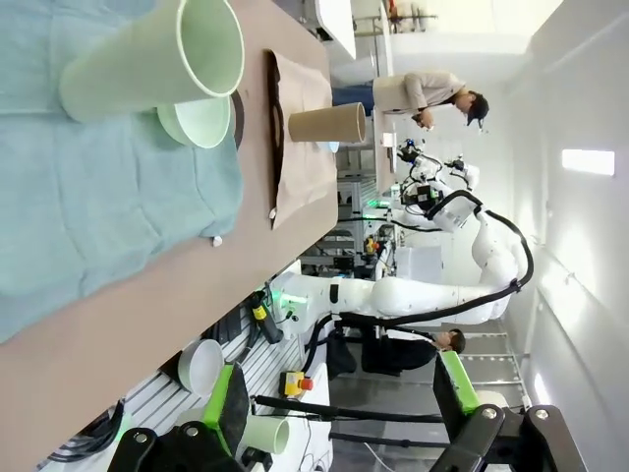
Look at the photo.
1. Depth reading at the spot at pixel (135, 370)?
A. 0.36 m B. 0.17 m C. 0.08 m
A
2. Depth reading at the spot at pixel (337, 398)?
A. 5.17 m B. 3.63 m
B
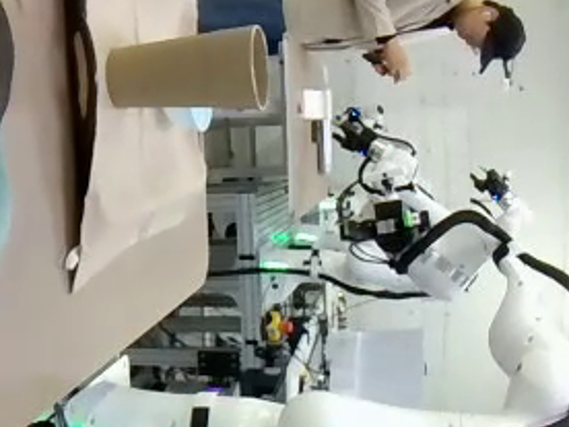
3. Depth reading at the spot at pixel (250, 409)?
A. 1.03 m B. 3.58 m C. 6.68 m D. 1.92 m
A
4. Depth reading at the spot at pixel (264, 267)?
A. 4.50 m B. 2.46 m
B
